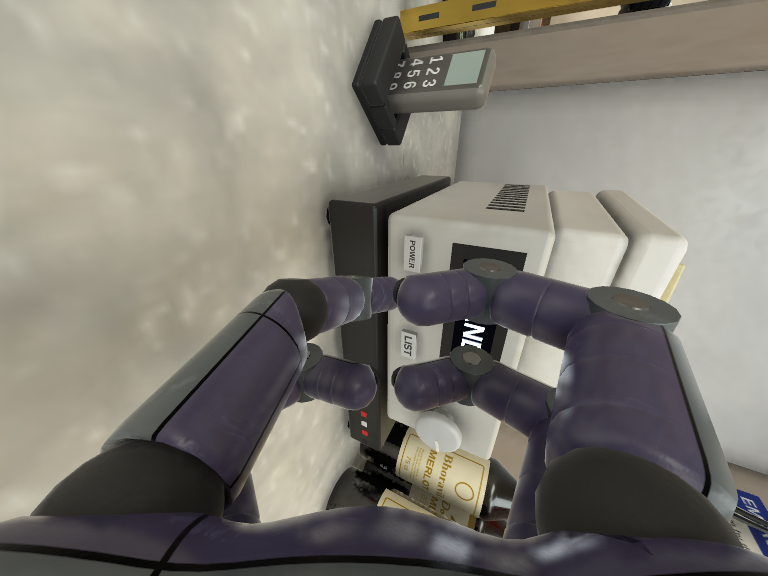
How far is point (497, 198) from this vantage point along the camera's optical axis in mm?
258

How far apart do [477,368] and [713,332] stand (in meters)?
0.680

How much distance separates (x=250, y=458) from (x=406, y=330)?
0.642 feet

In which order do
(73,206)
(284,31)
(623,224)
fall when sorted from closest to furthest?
1. (73,206)
2. (284,31)
3. (623,224)

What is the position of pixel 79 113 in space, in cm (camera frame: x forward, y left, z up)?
(9.7, 10.8, 6.2)

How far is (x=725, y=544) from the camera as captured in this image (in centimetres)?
2.9

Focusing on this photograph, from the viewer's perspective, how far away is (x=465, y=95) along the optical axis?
0.704 ft

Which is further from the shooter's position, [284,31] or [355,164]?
[355,164]

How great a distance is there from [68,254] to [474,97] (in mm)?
257

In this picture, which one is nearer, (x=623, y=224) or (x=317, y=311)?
(x=317, y=311)

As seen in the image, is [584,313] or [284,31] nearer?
[584,313]

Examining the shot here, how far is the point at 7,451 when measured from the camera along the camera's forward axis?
9.8cm

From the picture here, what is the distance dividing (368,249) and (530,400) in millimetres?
153

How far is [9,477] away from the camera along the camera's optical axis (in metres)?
0.100

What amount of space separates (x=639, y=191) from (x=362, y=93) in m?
0.510

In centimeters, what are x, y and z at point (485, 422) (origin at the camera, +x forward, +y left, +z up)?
(24.7, -9.1, -12.1)

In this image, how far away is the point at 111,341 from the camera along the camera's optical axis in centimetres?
11.8

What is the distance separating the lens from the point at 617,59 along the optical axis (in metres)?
0.318

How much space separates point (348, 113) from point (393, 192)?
0.240 feet

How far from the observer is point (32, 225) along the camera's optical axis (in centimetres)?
9.3

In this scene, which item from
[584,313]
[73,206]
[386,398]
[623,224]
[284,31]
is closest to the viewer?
[584,313]

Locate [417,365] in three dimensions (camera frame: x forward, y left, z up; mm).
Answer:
(120, -15, -34)

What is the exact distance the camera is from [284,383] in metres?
0.063
